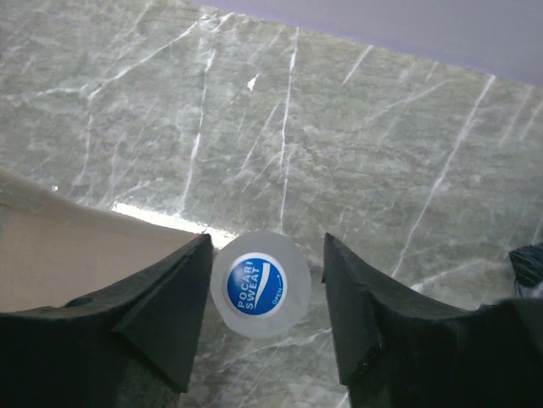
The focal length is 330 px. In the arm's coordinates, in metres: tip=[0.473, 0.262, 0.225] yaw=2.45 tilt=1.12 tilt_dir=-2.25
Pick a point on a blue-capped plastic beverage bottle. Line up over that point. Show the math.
Blue-capped plastic beverage bottle: at (260, 278)
Going straight down, the gripper lands at: (266, 244)
Gap right in the image: about -0.002 m
Gap up in the image: about -0.015 m
Image right, in the arm's axes = (cos(yaw), sin(yaw)) = (cos(2.45), sin(2.45)) = (-0.770, 0.638)
Image up, in the arm's axes = (-sin(yaw), cos(yaw)) = (-0.638, -0.770)
Move = gap right * image right + gap up * image up = -0.002 * (-0.770, 0.638) + (-0.015) * (-0.638, -0.770) = (0.011, 0.010) m
New position = tip + move = (0.473, 0.262) + (0.011, 0.010) = (0.484, 0.272) m
Length of the move = sqrt(0.011^2 + 0.010^2) = 0.015 m
Already lined up (within 0.02 m)? 0.015 < 0.02, so yes
